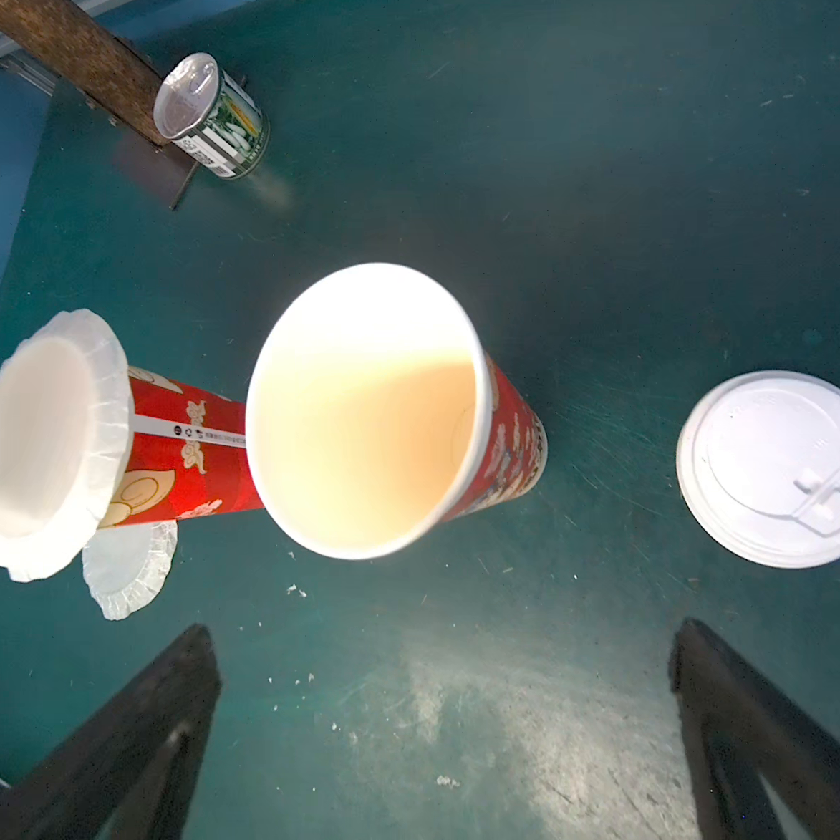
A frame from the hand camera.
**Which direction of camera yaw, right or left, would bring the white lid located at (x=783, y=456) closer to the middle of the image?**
Right

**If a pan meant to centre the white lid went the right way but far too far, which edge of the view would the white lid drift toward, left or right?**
Left

